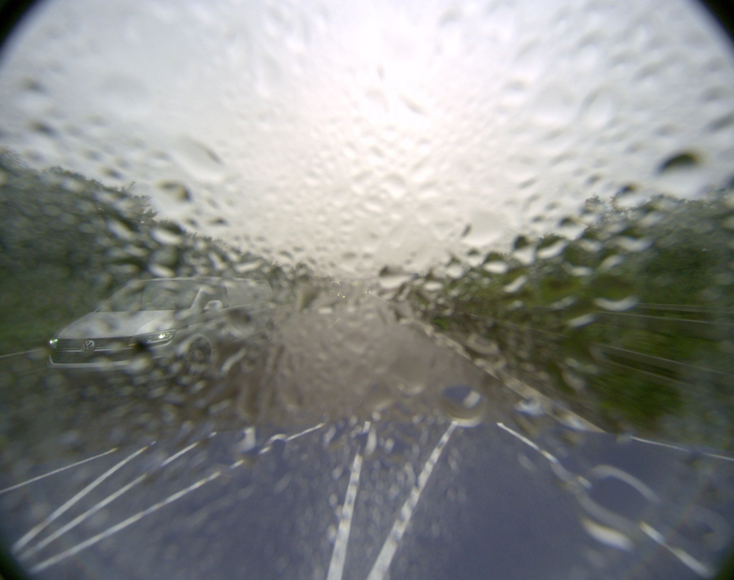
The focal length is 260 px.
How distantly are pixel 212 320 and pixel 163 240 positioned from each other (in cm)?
2713

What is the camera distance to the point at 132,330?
13.5ft

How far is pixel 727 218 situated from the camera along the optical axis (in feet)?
70.1

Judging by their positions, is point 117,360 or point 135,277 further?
point 135,277

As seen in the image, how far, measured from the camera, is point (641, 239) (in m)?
29.7

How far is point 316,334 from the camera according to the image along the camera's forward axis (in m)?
9.88

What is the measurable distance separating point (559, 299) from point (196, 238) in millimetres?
32998

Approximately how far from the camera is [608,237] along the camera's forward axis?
32307mm

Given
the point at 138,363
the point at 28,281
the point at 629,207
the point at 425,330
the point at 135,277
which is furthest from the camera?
the point at 629,207

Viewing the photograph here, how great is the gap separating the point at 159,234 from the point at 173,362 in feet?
93.2

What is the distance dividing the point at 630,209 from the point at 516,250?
2153 cm

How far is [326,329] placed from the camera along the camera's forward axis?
11081mm

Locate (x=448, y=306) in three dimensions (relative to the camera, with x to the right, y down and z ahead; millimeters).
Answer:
(3791, 613, 12208)

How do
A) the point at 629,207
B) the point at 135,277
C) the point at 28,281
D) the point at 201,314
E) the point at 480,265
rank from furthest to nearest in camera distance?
the point at 480,265
the point at 629,207
the point at 135,277
the point at 28,281
the point at 201,314

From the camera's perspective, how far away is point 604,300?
5.76 m

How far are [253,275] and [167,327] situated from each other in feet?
140

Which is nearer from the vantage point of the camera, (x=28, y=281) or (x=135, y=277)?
(x=28, y=281)

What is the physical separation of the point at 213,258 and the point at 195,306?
31786 mm

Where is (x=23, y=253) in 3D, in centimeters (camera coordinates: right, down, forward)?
(-1938, -224, 1446)

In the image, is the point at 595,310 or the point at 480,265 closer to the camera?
the point at 595,310

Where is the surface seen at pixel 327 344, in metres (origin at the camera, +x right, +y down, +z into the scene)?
(-1.27, 1.59, 7.95)

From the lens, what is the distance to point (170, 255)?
27684mm

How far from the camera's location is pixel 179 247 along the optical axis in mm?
26831
